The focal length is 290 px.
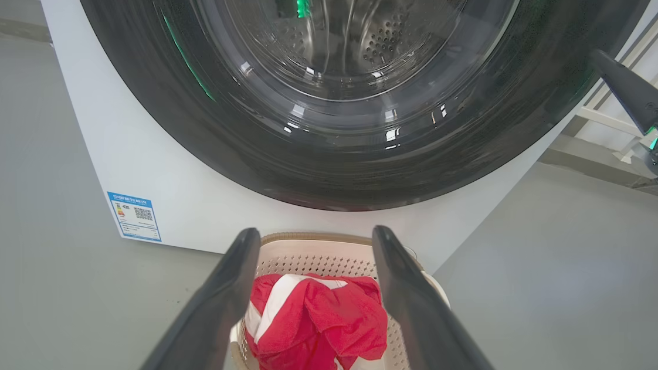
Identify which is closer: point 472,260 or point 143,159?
point 143,159

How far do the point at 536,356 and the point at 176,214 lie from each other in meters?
0.788

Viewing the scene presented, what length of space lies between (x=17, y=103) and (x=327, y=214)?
0.792m

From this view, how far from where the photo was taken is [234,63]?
0.336 metres

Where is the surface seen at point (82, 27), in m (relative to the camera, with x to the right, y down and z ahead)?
(-0.252, -0.163, 0.281)

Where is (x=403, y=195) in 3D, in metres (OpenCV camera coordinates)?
(0.102, 0.015, 0.394)

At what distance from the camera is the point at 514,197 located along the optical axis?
42.94 inches

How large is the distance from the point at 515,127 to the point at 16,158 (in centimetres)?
85.9

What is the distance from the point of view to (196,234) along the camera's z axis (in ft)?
1.572

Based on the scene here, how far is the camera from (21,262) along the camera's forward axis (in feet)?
1.287

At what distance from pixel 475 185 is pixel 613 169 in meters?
1.535

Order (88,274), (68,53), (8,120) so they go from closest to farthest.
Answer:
(68,53) → (88,274) → (8,120)

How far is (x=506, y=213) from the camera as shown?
99.3 cm

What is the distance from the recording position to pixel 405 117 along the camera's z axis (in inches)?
15.17

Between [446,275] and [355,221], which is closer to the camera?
[355,221]

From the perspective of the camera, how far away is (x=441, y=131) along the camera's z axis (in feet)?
1.234

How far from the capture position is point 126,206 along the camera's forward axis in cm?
43.4

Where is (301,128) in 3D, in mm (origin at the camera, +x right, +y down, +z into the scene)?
(-36, -74, 382)

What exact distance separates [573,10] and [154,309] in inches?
24.89

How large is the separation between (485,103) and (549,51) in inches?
2.95

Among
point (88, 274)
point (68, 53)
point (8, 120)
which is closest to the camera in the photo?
point (68, 53)

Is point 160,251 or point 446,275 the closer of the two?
point 160,251

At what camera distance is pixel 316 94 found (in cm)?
38.1
